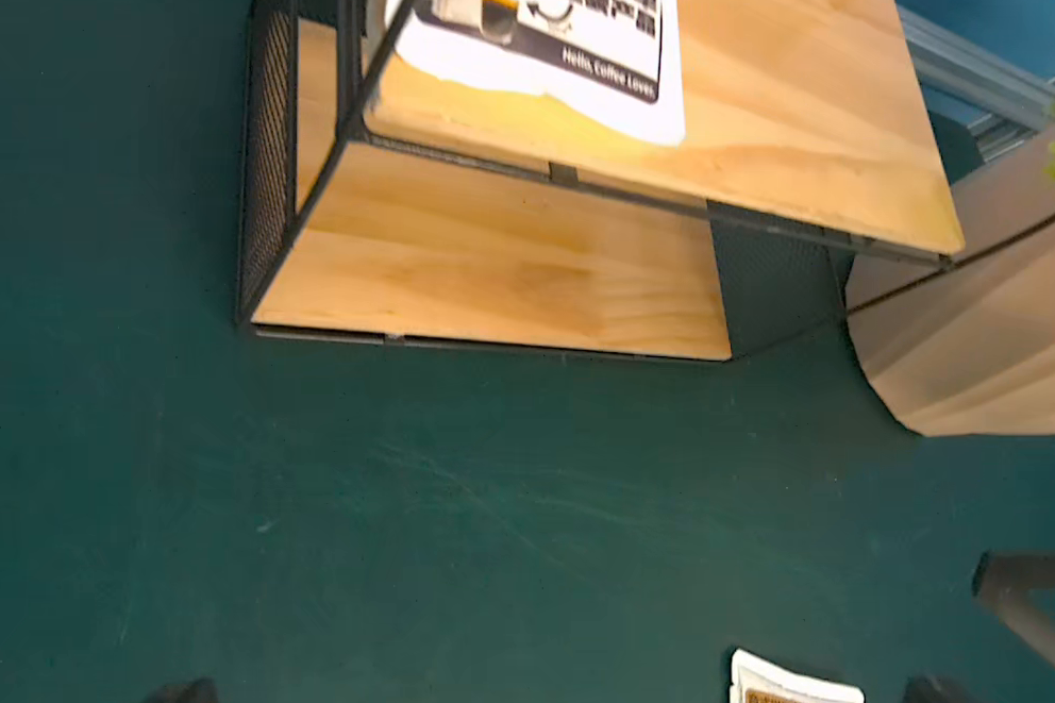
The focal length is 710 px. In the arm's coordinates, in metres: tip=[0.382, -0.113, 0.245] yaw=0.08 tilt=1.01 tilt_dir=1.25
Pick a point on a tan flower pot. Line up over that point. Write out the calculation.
Tan flower pot: pixel (1016, 346)
Where the gripper would land: (245, 619)
Gap right in the image ≈ 0.385 m
Gap up in the image ≈ 0.135 m
Image right, in the arm's axes = (cos(yaw), sin(yaw)) = (cos(0.08), sin(0.08)) = (0.997, 0.080)
Image up, in the arm's axes = (-sin(yaw), cos(yaw)) = (-0.080, 0.997)
Move = gap right · image right + gap up · image up = 0.385 · (0.997, 0.080) + 0.135 · (-0.080, 0.997) = (0.373, 0.165) m
New position = tip + move = (0.382, -0.113) + (0.373, 0.165) = (0.755, 0.052) m
Length of the move = √(0.373² + 0.165²) = 0.408 m
Lined up before the move (within 0.02 m)? 0.408 ≥ 0.02, so no
